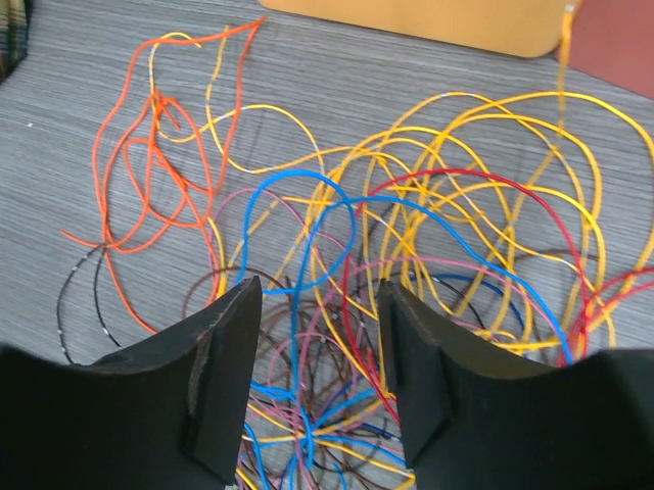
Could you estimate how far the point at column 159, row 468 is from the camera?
69 mm.

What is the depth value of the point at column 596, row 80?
199 mm.

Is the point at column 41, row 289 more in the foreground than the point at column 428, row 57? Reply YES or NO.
NO.

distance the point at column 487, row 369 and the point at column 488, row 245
149 mm.

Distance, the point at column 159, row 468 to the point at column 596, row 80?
242 mm.

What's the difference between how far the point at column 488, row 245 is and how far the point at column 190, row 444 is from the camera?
131 mm.

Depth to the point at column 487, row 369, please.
70 mm.

